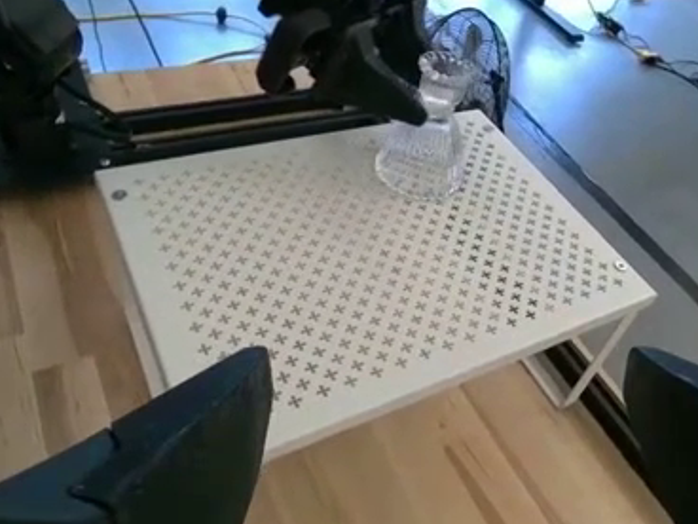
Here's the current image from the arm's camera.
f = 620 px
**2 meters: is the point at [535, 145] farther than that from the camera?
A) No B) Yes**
B

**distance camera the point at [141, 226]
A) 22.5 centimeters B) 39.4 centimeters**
B

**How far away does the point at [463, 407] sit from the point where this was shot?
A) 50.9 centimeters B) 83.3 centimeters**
A

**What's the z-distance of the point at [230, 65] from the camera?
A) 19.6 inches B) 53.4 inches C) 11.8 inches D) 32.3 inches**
D

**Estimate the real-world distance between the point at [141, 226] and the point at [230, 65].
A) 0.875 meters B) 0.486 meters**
B

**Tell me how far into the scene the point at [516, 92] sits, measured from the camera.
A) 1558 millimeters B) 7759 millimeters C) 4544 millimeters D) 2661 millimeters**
D

